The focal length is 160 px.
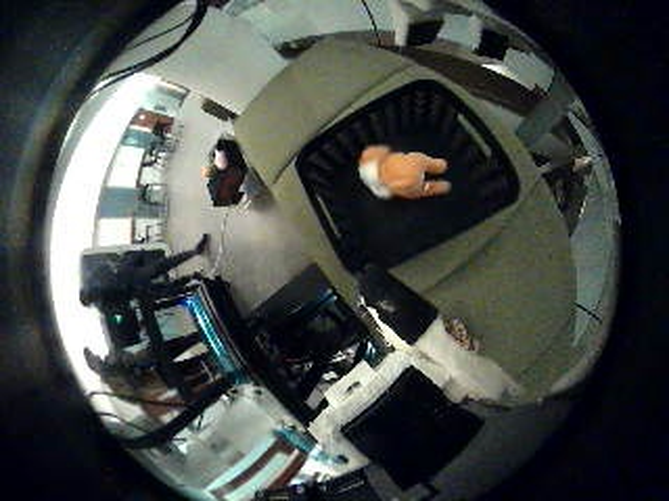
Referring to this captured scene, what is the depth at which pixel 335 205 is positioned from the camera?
0.383 m

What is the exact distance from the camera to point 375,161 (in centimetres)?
30.5

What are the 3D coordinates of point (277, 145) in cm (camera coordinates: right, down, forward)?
(-21.3, -39.3, 52.3)

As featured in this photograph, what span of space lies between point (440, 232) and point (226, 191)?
1.237 metres

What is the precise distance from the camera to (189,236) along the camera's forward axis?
1.863m

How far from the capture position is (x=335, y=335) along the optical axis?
0.587m

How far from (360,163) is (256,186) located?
3.787ft

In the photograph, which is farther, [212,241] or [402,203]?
[212,241]

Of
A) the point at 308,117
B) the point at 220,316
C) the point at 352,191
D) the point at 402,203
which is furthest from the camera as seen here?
the point at 308,117

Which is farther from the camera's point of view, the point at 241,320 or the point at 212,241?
the point at 212,241

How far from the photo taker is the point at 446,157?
0.302 m

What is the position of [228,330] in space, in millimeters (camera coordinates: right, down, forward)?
(-201, 164, 249)

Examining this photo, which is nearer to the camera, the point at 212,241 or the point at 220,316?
the point at 220,316

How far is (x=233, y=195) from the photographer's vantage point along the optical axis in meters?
1.015

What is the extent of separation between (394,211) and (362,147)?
0.188m

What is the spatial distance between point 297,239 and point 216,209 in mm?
1195

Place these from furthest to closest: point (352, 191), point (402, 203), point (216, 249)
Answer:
point (216, 249)
point (352, 191)
point (402, 203)

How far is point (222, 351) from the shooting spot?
273mm

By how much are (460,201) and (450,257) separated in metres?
0.139

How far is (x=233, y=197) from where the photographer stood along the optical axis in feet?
3.379

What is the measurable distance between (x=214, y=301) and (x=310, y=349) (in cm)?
53.4

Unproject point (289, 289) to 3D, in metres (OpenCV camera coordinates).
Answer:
(-0.187, 0.186, 0.665)

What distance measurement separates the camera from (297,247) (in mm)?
1087
